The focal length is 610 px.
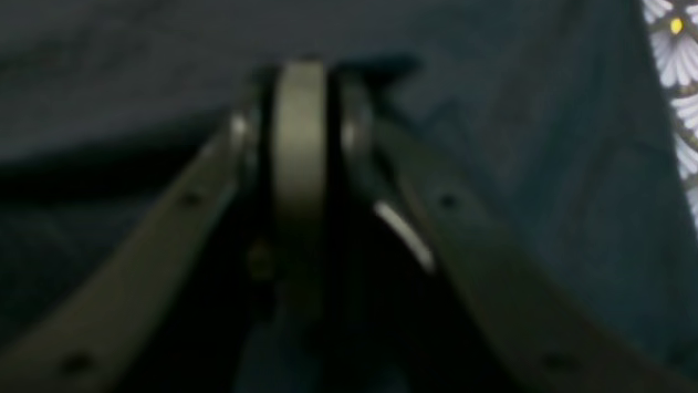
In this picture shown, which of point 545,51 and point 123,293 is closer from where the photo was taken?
point 123,293

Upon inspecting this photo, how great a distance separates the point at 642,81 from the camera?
0.752 ft

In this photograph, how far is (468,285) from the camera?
6.9 cm

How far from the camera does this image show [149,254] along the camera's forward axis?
0.242 feet

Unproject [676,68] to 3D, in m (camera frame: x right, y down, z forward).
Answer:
(0.124, -0.049, 0.232)

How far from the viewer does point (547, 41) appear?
233 millimetres

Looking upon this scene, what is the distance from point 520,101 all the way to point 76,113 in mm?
167

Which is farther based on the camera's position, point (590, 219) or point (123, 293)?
point (590, 219)

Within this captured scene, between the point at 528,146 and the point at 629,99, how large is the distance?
0.144ft

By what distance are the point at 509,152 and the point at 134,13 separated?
0.156 m

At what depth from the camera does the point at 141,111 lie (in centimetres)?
22.2

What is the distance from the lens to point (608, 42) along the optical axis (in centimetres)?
23.3

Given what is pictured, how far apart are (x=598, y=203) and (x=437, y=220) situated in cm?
15.7

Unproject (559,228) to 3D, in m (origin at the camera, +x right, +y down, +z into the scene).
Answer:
(0.072, 0.011, 0.213)

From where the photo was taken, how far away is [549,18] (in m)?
0.236

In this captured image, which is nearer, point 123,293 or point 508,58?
point 123,293

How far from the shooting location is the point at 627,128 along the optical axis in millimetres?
225

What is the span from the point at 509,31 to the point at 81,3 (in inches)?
6.77

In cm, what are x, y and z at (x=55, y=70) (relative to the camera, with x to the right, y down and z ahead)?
(-11.4, -4.9, 22.9)

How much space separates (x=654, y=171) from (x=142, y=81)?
192mm

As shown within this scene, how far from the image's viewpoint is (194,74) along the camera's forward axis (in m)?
0.229
